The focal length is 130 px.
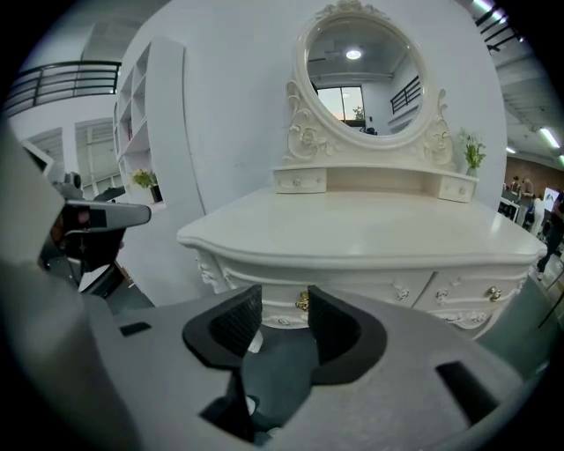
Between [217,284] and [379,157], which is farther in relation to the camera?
[379,157]

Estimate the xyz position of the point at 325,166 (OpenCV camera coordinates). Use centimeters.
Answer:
(12.3, -16.1, 36.2)

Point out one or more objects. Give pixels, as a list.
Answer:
- oval mirror [359, 79]
- plant [474, 153]

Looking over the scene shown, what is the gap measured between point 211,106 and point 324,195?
0.760 metres

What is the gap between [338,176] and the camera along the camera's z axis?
0.394m

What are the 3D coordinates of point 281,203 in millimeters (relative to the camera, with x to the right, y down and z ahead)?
(-6, -49, 359)

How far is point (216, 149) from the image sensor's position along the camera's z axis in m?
0.631

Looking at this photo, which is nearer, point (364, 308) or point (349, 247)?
point (364, 308)

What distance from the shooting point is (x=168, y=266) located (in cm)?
61.2

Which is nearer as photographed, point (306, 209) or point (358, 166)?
point (306, 209)

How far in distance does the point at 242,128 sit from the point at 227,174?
25.7 centimetres

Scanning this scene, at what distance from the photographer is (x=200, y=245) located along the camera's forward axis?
0.709 feet

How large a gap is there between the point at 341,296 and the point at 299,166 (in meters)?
0.379

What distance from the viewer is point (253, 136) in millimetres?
547

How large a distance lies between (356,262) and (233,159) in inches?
27.57

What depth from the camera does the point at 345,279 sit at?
0.156m

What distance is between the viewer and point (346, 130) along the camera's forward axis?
385 mm

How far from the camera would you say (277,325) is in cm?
25.2
